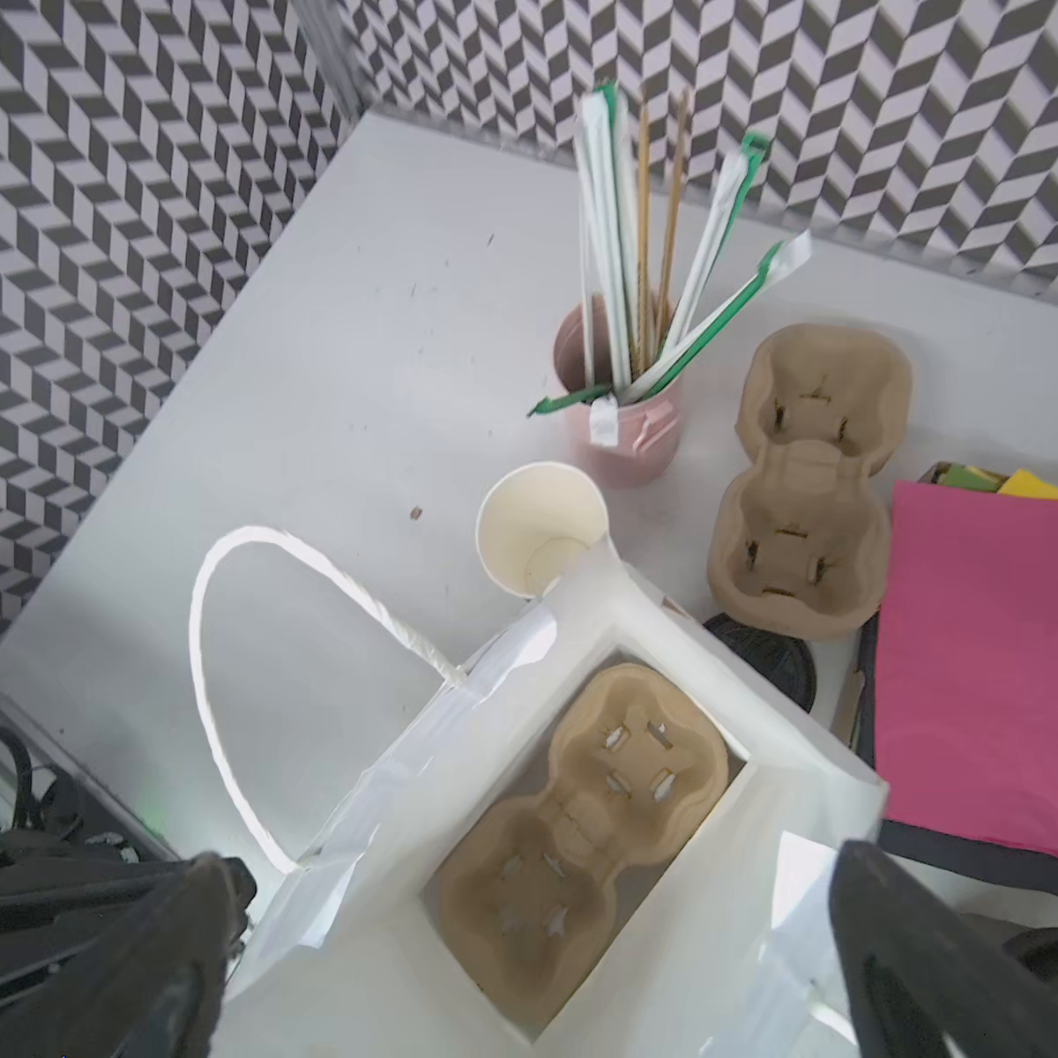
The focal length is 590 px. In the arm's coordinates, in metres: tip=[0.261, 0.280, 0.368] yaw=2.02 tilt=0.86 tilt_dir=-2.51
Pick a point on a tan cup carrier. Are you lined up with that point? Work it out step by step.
Tan cup carrier: pixel (593, 807)
Where the gripper would land if it went straight down: (601, 821)
Gap right in the picture ≈ -0.005 m
Gap up in the picture ≈ 0.009 m
Picture right, in the arm's axes = (cos(yaw), sin(yaw)) = (cos(2.02), sin(2.02)) = (-0.434, 0.901)
Picture up, in the arm's axes = (-sin(yaw), cos(yaw)) = (-0.901, -0.434)
Move = gap right * picture right + gap up * picture up = -0.005 * (-0.434, 0.901) + 0.009 * (-0.901, -0.434) = (-0.006, -0.008) m
New position = tip + move = (0.261, 0.280) + (-0.006, -0.008) = (0.255, 0.272) m
Distance to move = sqrt((-0.006)^2 + (-0.008)^2) = 0.010 m
Lined up (within 0.02 m)? 0.010 < 0.02, so yes
